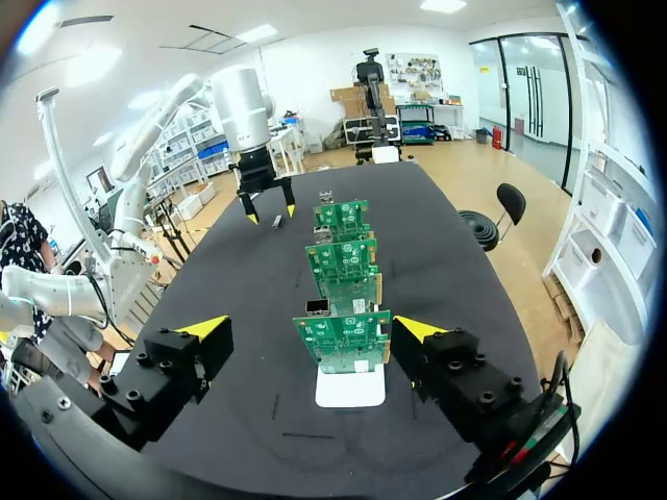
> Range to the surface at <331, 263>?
Roughly 211 mm.
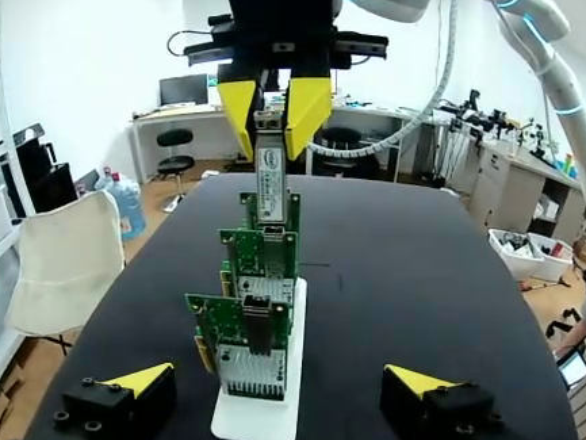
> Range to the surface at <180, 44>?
Roughly 2598 mm.
